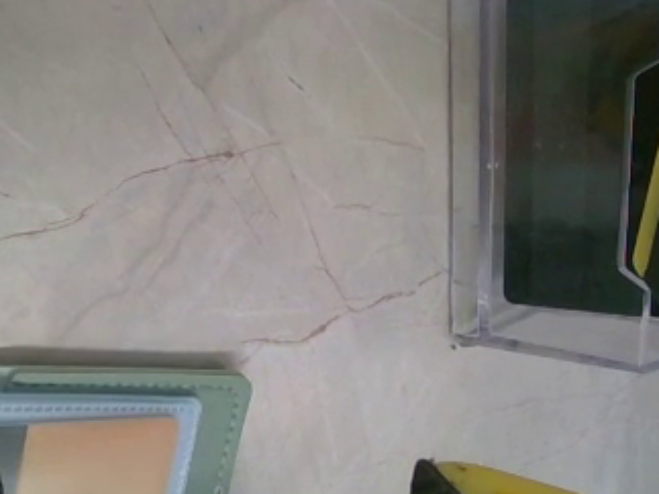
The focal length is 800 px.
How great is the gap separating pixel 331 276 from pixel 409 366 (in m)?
0.04

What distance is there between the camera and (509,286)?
23.9 cm

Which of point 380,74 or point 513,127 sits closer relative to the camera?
point 380,74

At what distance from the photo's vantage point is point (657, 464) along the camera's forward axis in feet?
1.14

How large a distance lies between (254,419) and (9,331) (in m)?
0.07

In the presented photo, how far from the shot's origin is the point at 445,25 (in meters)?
0.21

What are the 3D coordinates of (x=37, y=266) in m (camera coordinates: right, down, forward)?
(-0.055, 0.004, 0.147)

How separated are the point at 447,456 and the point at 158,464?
10.8 cm

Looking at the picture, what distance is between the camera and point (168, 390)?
0.17 meters

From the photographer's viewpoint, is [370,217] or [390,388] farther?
[390,388]

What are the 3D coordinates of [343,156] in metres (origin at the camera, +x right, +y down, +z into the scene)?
(0.003, -0.022, 0.194)

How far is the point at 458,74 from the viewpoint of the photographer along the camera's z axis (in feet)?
0.71

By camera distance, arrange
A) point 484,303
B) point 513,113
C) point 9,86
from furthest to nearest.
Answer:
1. point 484,303
2. point 513,113
3. point 9,86

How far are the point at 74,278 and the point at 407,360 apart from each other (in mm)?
106

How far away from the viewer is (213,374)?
0.18m

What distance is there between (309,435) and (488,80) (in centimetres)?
10.5

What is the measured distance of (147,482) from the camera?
0.554 feet

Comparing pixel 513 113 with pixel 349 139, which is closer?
pixel 349 139

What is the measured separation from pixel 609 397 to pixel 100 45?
0.770 feet

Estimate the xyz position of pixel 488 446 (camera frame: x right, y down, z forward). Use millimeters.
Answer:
(48, 62, 264)

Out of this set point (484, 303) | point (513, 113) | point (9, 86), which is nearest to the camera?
point (9, 86)

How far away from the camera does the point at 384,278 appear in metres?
0.21

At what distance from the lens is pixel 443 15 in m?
0.21
